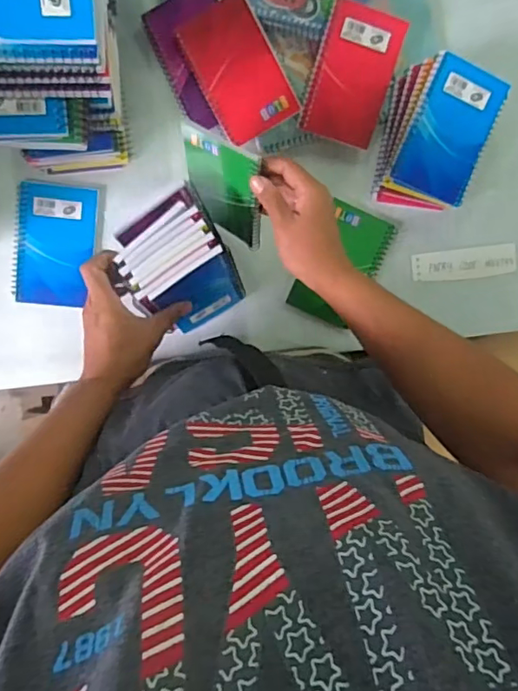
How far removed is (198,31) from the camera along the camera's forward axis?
52.3 centimetres

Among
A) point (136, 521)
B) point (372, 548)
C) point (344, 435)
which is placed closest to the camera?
point (372, 548)

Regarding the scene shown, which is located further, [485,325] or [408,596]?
[485,325]

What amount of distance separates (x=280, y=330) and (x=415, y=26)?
36.1 cm

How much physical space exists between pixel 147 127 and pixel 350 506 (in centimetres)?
47.8

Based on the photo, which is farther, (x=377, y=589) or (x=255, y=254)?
(x=255, y=254)

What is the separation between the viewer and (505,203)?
60.1 centimetres

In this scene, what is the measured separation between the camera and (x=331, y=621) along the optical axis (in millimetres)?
198

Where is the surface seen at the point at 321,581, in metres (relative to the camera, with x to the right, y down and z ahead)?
(0.024, 0.091, 0.209)

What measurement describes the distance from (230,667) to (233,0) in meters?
0.559

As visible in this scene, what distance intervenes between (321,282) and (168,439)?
7.81 inches

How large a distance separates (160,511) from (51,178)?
43.9 cm

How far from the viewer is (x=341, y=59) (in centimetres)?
53.9

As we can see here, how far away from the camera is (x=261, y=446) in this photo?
0.928 feet

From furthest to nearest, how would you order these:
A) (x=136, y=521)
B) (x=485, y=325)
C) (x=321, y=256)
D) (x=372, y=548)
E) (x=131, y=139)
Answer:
(x=485, y=325) → (x=131, y=139) → (x=321, y=256) → (x=136, y=521) → (x=372, y=548)

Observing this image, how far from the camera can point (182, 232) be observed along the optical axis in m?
0.473

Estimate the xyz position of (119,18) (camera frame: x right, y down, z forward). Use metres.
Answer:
(-0.148, -0.346, 0.540)

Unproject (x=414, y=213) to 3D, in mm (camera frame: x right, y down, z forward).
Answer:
(179, -153, 599)

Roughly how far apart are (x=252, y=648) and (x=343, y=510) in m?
0.065

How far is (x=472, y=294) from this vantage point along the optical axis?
62.6 centimetres

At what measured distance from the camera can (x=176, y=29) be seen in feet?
1.722

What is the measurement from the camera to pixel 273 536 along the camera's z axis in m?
0.226

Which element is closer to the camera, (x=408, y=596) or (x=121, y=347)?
(x=408, y=596)
